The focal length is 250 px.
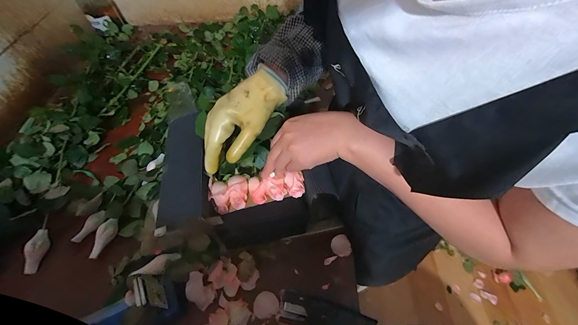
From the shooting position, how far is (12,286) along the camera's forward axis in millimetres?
461

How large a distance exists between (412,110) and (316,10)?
0.168 m

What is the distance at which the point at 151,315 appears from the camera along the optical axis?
41.2cm

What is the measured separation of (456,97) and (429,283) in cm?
138.1

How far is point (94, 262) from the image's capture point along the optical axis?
48.7 centimetres

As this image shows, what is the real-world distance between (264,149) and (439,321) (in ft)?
4.039

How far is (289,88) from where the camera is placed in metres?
0.368

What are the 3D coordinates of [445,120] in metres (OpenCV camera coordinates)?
(0.118, -0.032, 0.187)

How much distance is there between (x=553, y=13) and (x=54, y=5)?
53.56 inches

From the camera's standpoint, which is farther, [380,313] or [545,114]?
[380,313]

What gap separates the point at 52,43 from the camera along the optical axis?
900 mm

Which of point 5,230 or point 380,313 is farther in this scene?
point 380,313

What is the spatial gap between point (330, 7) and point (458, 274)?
1.471 m

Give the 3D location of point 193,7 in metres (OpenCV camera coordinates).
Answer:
(-0.398, -0.646, 1.034)

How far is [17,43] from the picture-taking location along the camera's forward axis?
2.519 feet

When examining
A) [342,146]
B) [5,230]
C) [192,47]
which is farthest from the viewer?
[192,47]

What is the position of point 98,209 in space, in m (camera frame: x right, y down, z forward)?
(-0.409, 0.101, 0.530)

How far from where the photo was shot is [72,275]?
47.2 cm

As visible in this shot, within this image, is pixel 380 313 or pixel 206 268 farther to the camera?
pixel 380 313

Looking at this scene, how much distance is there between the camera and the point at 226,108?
13.51 inches

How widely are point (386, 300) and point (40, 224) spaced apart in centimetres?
131.8

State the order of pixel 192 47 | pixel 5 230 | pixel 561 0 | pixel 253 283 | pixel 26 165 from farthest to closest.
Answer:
pixel 192 47, pixel 26 165, pixel 5 230, pixel 253 283, pixel 561 0

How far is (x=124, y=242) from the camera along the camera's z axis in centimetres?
51.1
